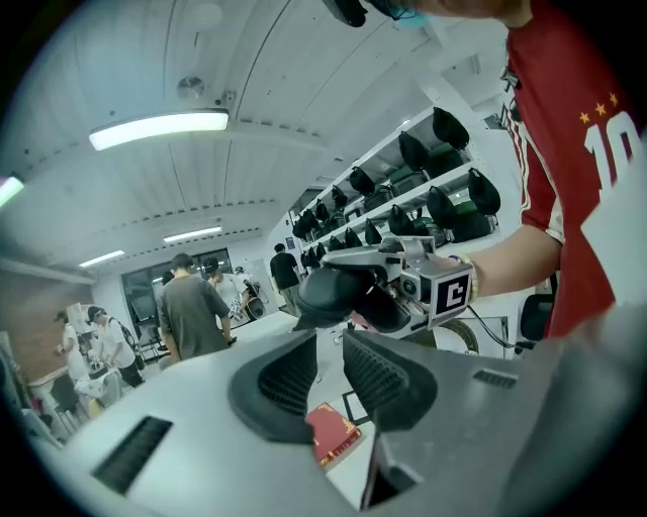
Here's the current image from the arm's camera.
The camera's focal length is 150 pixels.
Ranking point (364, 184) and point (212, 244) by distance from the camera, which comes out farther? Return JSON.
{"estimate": "point (212, 244)"}
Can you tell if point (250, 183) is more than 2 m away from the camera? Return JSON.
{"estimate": true}
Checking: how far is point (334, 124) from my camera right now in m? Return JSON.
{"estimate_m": 1.69}
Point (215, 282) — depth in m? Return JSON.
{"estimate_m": 1.54}
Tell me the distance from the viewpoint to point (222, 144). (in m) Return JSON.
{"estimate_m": 1.38}
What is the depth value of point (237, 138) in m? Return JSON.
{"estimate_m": 1.23}
